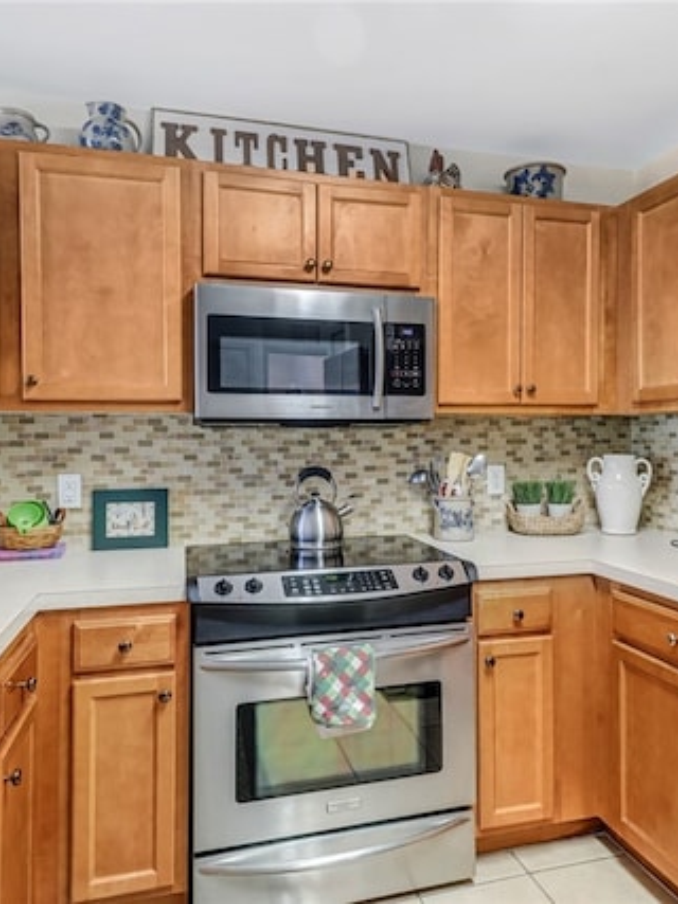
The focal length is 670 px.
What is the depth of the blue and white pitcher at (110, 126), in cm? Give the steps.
Endpoints: (78, 138), (142, 138)
Real size: about 19.7 cm
Apparent size = 142 - 78 = 64 px
Depth = focal length * real size / apparent size = 670 * 19.7 / 64 = 206.2 cm
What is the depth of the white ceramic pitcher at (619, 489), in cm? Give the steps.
Endpoints: (620, 454), (620, 535)
Real size: about 31.0 cm
Apparent size = 535 - 454 = 81 px
Depth = focal length * real size / apparent size = 670 * 31.0 / 81 = 256.4 cm
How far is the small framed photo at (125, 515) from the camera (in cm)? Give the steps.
Endpoints: (90, 518), (169, 518)
Real size: about 26.6 cm
Apparent size = 169 - 90 = 79 px
Depth = focal length * real size / apparent size = 670 * 26.6 / 79 = 225.6 cm
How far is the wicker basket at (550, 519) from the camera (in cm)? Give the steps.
Endpoints: (505, 519), (586, 515)
Real size: about 30.3 cm
Apparent size = sqrt((586 - 505)^2 + (519 - 515)^2) = 81 px
Depth = focal length * real size / apparent size = 670 * 30.3 / 81 = 250.6 cm
